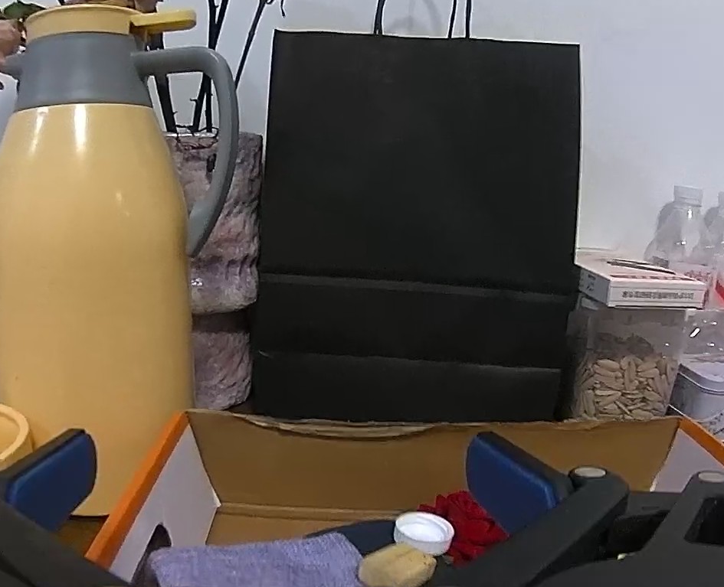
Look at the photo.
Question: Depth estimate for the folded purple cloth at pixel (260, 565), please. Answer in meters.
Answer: ~0.220 meters

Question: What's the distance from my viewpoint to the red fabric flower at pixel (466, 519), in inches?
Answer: ~11.2 inches

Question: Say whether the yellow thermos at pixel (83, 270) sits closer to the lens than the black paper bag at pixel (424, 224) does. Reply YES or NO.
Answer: YES

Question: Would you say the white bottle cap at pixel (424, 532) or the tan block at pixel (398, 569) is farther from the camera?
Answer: the white bottle cap

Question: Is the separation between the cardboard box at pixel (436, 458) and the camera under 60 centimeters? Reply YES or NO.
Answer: YES

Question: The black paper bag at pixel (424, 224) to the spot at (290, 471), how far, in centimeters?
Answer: ~21.6 centimeters

